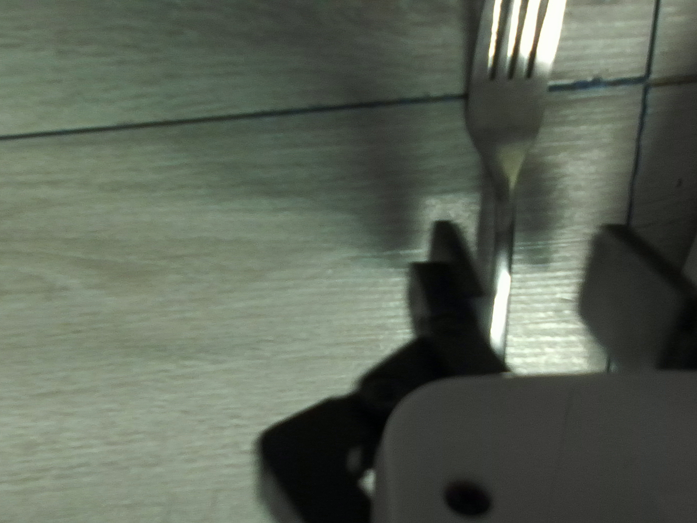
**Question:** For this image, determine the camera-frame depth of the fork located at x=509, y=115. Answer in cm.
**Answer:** 15.6

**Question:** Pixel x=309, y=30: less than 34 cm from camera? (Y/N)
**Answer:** Y

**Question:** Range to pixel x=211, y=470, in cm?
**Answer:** 19.7

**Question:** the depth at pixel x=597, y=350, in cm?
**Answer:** 19.2

